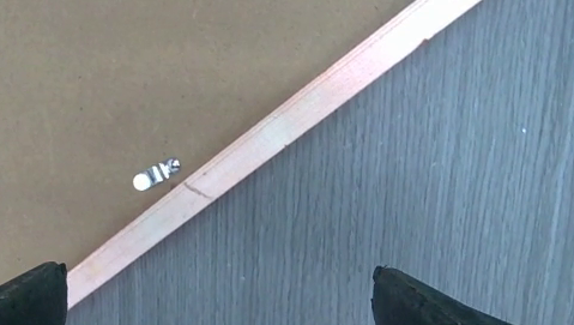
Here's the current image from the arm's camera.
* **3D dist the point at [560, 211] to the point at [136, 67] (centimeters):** 20
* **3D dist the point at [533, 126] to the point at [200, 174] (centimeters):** 15
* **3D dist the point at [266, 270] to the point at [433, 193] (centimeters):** 9
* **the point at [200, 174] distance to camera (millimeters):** 233
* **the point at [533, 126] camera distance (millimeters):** 237
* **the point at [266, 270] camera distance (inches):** 10
